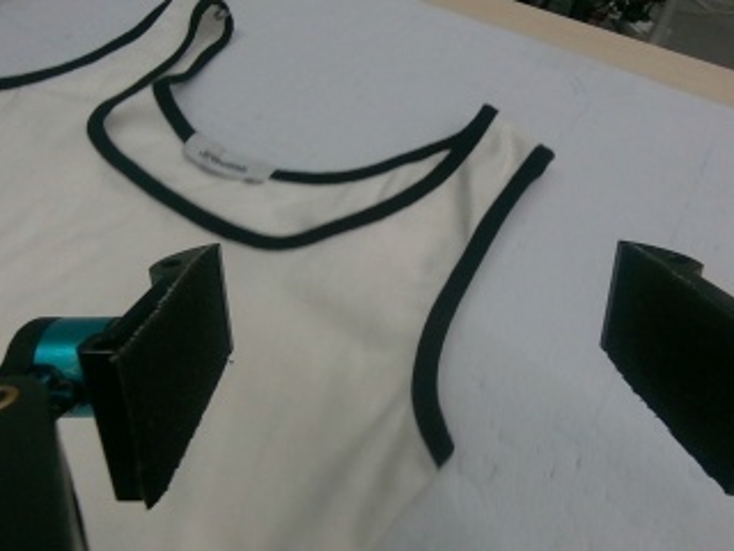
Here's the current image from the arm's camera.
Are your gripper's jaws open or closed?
Open
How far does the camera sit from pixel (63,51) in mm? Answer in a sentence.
From the lens, pixel (63,51) is about 331mm away.
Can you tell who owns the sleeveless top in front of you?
No, I can't tell from the photo who owns it.
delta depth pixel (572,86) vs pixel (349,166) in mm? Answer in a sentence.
From the camera, pixel (572,86) is more distant than pixel (349,166) by 51mm.
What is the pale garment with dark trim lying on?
A light-coloured, flat surface
